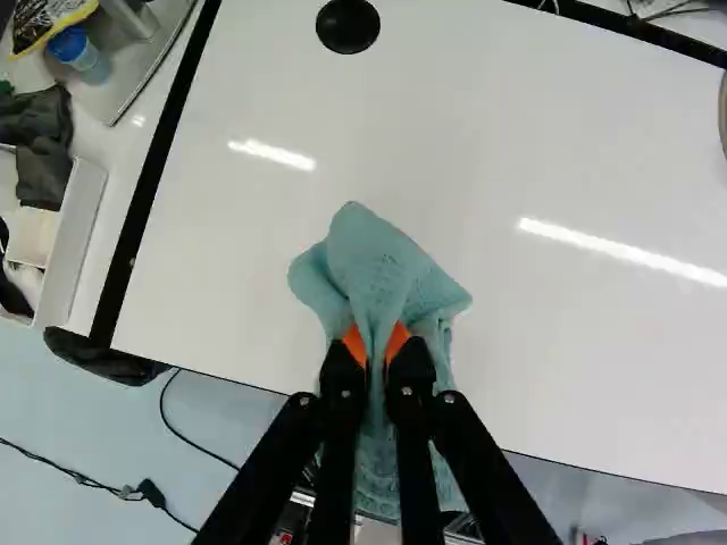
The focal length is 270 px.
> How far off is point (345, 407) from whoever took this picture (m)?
0.120 m.
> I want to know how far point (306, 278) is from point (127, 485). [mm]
1500 mm.
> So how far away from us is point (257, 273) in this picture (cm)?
33.6 cm.
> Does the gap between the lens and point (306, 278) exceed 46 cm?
No.
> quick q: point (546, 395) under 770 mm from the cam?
Yes.
